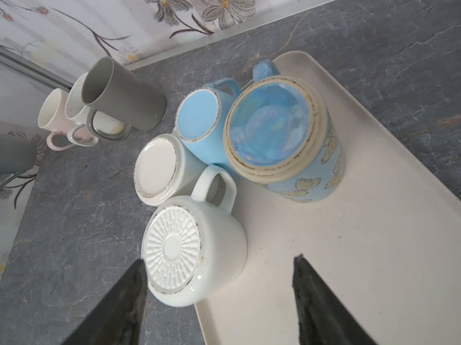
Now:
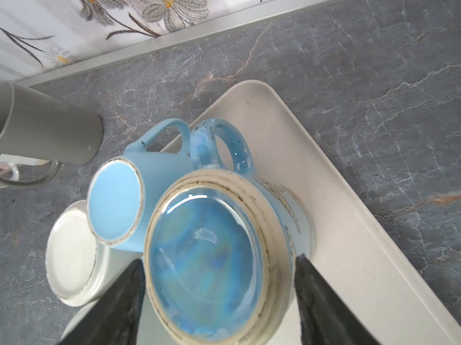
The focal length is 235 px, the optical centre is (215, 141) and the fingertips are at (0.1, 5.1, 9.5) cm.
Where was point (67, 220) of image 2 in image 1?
[153, 144]
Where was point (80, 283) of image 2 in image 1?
[163, 185]
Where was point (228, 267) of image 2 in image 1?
[285, 121]
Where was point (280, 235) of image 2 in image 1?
[321, 102]
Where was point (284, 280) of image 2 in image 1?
[323, 120]
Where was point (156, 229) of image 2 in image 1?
[235, 112]
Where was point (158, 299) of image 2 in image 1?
[235, 154]
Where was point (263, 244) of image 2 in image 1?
[309, 102]
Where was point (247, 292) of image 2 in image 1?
[299, 130]
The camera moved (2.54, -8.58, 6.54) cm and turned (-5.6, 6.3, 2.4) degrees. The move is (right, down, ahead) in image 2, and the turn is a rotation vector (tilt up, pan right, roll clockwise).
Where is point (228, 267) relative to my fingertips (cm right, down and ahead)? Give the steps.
Same point in image 1: (285, 121)
Lens distortion: small
Corrected for the turn = (285, 121) rotated by (5.6, -6.3, -2.4) degrees = (257, 96)
Shift in y = 96 - 267 = -171 px
Pixels from centre = 96 - 141 = -45 px
Depth = (focal length · move down - pixels from centre · move ahead) / shift = (235 · (-8.58) - (-45) · 6.54) / (-171) = (-2016.3 - (-294.3)) / (-171) = -1722 / (-171) = 10.1 cm
Right of the camera ≈ 0.6 cm
Down from the camera ≈ 5.1 cm
From the fingertips = (right, down, depth) - fingertips = (0.6, 5.1, 10.1) - (0.1, 5.1, 9.5) = (0.5, 0.0, 0.6) cm
Would closing now pinch that exact spot? maybe
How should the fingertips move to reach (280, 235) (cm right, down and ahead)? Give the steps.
Same point in image 1: (321, 102)
Lens distortion: small
Corrected for the turn = (321, 102) rotated by (5.6, -6.3, -2.4) degrees = (291, 76)
Shift in y = 76 - 235 = -159 px
Pixels from centre = 76 - 141 = -65 px
Depth = (focal length · move down - pixels from centre · move ahead) / shift = (235 · (-8.58) - (-65) · 6.54) / (-159) = (-2016.3 - (-425.1)) / (-159) = -1591.2 / (-159) = 10.0 cm
Right of the camera ≈ 2.8 cm
Down from the camera ≈ 3.8 cm
From the fingertips = (right, down, depth) - fingertips = (2.8, 3.8, 10.0) - (0.1, 5.1, 9.5) = (2.7, -1.3, 0.5) cm
Would closing now pinch that exact spot? maybe
